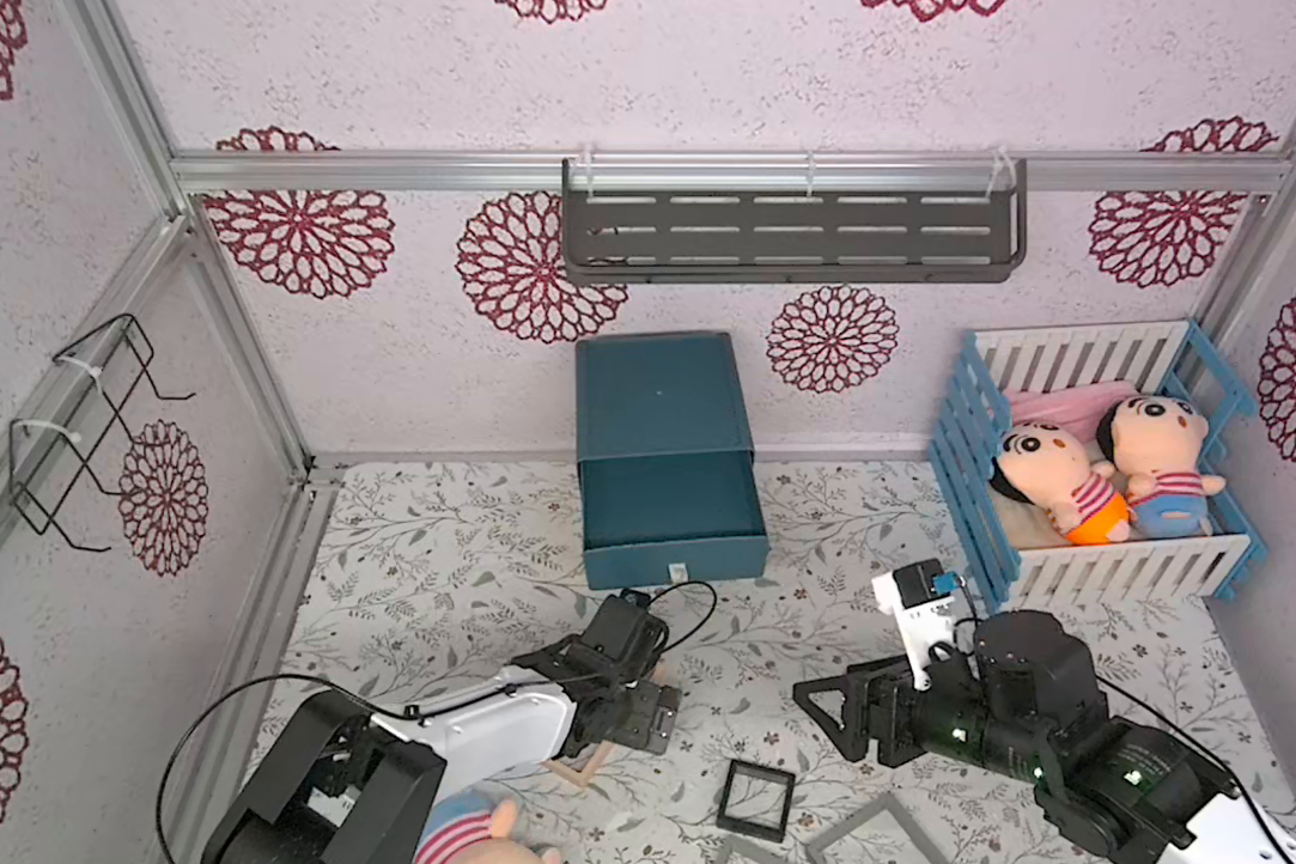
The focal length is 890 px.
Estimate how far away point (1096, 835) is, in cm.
53.0
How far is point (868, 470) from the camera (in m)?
1.24
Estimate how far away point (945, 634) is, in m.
0.66
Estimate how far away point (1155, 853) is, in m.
0.52
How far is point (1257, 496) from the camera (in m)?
1.05
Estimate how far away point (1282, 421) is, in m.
1.01
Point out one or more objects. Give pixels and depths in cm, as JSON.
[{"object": "blue white toy crib", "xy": [1072, 461], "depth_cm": 103.8}, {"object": "plush doll orange pants", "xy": [1044, 467], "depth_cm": 104.9}, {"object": "plush doll blue pants", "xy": [1156, 439], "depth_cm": 104.5}, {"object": "black brooch box", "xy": [755, 799], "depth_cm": 93.0}]
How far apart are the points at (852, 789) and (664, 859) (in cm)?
20.9
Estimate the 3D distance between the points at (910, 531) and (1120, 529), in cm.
25.0
